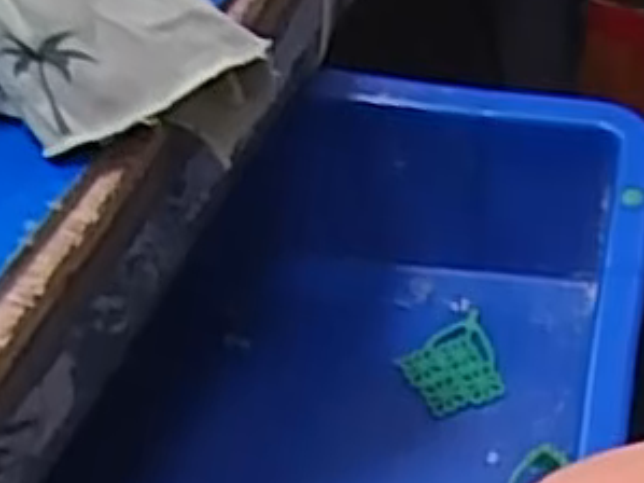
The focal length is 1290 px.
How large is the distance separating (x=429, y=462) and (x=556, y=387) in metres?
0.051

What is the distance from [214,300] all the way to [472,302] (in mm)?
89

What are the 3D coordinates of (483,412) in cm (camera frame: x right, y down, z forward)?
(5.2, 5.5, 41.4)

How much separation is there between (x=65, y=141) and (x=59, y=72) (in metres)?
0.016

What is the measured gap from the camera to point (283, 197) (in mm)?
454

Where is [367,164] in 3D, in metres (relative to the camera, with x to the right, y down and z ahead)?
(0.016, -0.026, 0.437)

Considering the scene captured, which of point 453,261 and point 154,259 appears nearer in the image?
point 154,259

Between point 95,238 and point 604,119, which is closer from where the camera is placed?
point 95,238

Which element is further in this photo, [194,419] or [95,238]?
[194,419]

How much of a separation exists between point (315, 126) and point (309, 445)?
105 mm

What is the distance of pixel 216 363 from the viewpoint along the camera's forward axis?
0.441 meters

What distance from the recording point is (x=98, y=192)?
300mm

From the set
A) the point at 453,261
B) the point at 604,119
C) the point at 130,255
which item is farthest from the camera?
the point at 453,261

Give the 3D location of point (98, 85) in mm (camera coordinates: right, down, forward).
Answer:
(-50, -35, 297)

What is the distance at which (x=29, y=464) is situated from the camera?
293mm

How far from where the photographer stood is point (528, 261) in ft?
1.460

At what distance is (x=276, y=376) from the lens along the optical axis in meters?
0.437

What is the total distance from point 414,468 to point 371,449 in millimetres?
17

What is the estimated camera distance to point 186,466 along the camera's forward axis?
16.31 inches

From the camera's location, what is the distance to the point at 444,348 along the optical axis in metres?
0.428

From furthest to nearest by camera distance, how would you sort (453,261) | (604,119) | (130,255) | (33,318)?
(453,261) → (604,119) → (130,255) → (33,318)

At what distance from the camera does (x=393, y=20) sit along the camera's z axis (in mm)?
1089

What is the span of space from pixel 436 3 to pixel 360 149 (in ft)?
2.103
